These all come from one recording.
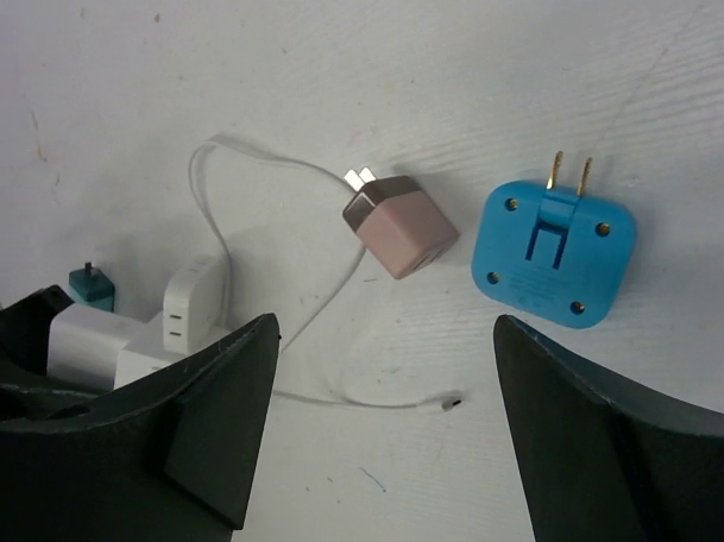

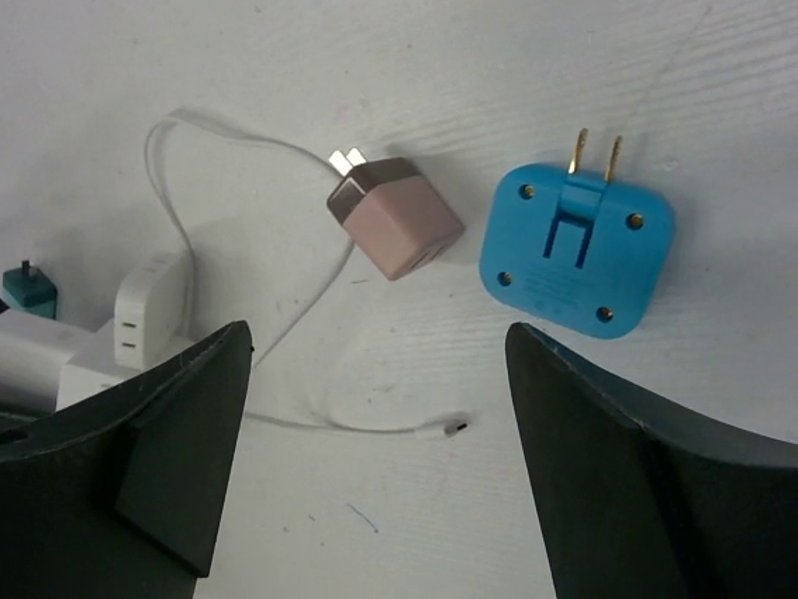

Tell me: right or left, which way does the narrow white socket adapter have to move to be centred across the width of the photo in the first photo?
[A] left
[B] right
B
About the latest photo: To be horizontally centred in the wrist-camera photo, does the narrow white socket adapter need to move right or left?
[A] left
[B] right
B
